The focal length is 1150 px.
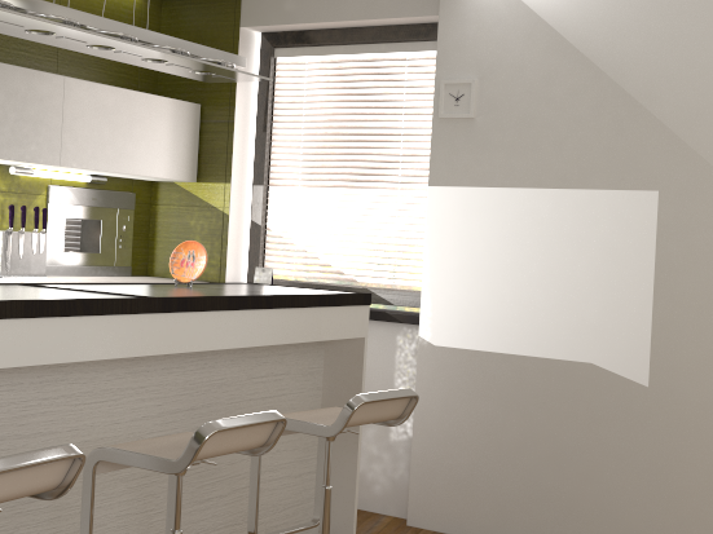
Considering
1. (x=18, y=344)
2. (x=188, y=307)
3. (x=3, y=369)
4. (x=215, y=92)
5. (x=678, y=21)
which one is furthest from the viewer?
(x=215, y=92)

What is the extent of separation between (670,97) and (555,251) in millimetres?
823

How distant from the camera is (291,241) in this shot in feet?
20.6

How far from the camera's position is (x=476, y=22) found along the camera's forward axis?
5.40 meters

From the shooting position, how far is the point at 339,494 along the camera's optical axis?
5.12 metres

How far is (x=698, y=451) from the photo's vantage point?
488 cm

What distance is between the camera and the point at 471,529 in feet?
17.7

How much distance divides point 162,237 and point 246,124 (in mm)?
803

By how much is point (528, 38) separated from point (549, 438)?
5.97 ft

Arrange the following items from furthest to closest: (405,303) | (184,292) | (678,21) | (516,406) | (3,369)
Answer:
(405,303) > (516,406) > (678,21) > (184,292) > (3,369)

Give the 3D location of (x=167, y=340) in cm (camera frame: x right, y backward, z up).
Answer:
(-64, -387, -25)

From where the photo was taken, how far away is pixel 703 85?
4.89 meters

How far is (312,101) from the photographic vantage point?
621cm

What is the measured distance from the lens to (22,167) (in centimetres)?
554

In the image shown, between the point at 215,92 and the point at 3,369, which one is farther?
the point at 215,92

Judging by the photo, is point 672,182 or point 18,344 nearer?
point 18,344

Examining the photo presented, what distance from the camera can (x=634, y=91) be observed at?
5.03m

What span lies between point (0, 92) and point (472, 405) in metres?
2.59

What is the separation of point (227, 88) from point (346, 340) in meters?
1.86

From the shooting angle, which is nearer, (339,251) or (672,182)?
(672,182)

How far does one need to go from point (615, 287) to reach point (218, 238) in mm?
2256

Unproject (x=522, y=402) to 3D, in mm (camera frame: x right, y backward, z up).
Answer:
(753, -5274, -620)

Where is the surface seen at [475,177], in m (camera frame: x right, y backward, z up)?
(0.55, -5.40, 0.42)
